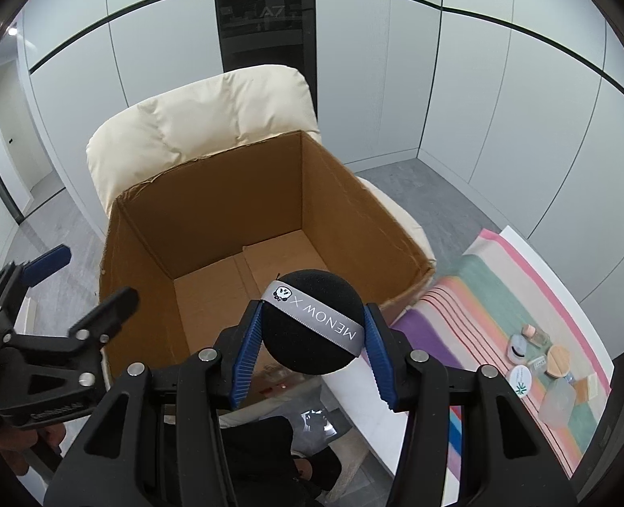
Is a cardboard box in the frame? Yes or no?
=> Yes
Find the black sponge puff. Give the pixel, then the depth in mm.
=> column 311, row 323, 106 mm
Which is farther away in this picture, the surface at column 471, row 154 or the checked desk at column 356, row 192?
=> Not in view
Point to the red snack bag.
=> No red snack bag visible
